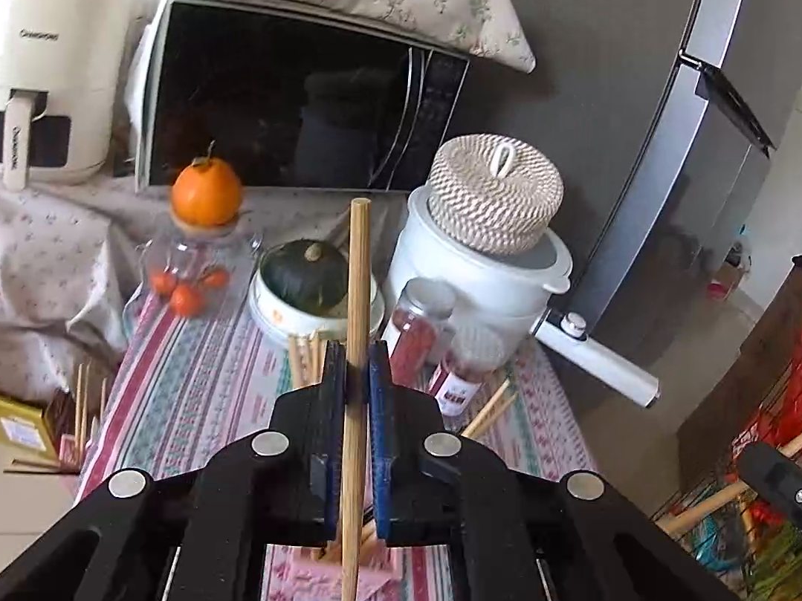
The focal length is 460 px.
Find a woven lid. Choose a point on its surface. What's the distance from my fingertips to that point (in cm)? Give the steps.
Where the fingertips would meet: pixel (358, 362), depth ≈ 13.1 cm
Woven lid: pixel (493, 189), depth ≈ 49.3 cm
Ahead = object depth - fingertip depth = 49.3 - 13.1 = 36.2 cm
Right of the fingertips ≈ 15.0 cm
Down from the fingertips ≈ -9.5 cm
Total distance = √(ahead² + right² + down²) = √(36.2² + 15.0² + (-9.5)²) = 40.3 cm
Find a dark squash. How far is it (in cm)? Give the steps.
Pixel: (304, 272)
Opposite edges: (279, 245), (337, 303)
Size in pixels = √((337 - 279)² + (303 - 245)²) = 82 px
Actual size ≈ 9.9 cm
Depth = focal length · actual size / size in pixels = 460 · 9.9 / 82 = 55.5 cm
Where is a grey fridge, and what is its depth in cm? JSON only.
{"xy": [671, 37], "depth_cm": 51.4}
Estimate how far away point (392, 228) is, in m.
0.81
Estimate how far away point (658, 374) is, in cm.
128.0
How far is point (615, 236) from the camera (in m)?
0.64
